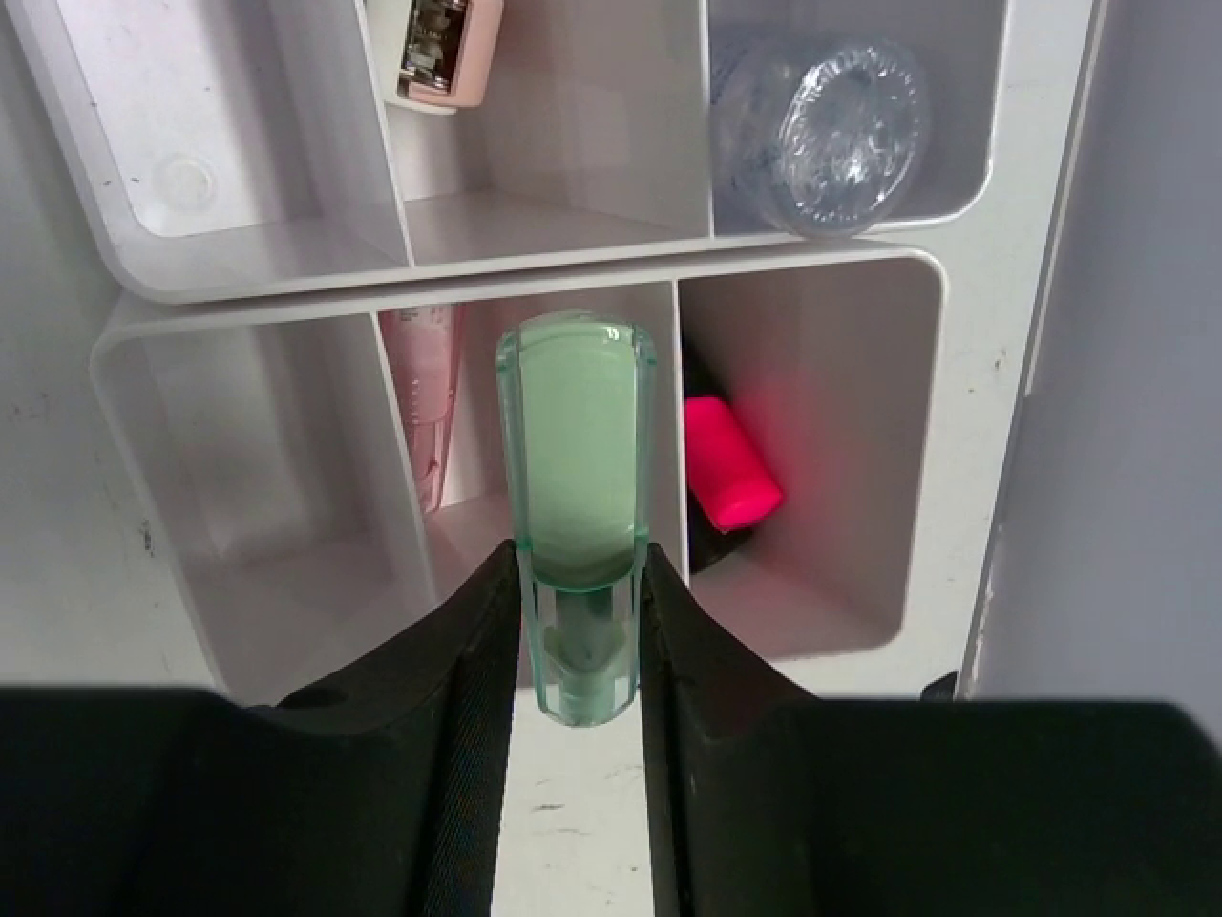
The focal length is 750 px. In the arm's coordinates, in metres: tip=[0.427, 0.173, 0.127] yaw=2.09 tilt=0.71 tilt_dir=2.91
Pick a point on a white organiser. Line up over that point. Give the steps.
White organiser: at (243, 163)
Where the gripper would land: (580, 553)
Error right in the picture ≈ -0.039 m
Error up in the picture ≈ 0.072 m
Picture right, in the arm's axes = (cos(yaw), sin(yaw)) = (cos(2.09), sin(2.09)) = (-0.496, 0.868)
Picture up, in the arm's axes = (-sin(yaw), cos(yaw)) = (-0.868, -0.496)
Move = error right × picture right + error up × picture up = -0.039 × (-0.496, 0.868) + 0.072 × (-0.868, -0.496) = (-0.043, -0.070) m
Target = tip + move = (0.427, 0.173) + (-0.043, -0.070) = (0.384, 0.103) m
Distance to move = √((-0.043)² + (-0.070)²) = 0.082 m
Lined up before the move (within 0.02 m)? 0.082 ≥ 0.02, so no
